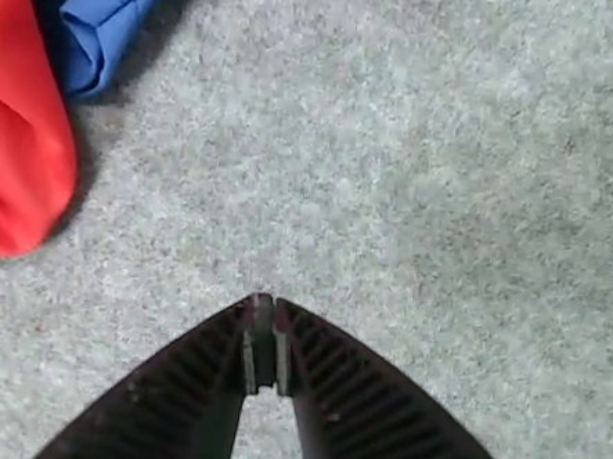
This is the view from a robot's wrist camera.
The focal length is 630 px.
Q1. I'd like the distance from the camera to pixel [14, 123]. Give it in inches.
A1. approx. 6.4 inches

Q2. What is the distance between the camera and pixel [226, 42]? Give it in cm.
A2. approx. 17.5 centimetres

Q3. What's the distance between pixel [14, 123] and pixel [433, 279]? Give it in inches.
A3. approx. 4.9 inches

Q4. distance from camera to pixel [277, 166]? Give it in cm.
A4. approx. 18.2 centimetres

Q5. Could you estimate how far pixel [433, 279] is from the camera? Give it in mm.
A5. approx. 189 millimetres

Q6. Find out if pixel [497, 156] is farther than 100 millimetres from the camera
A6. yes

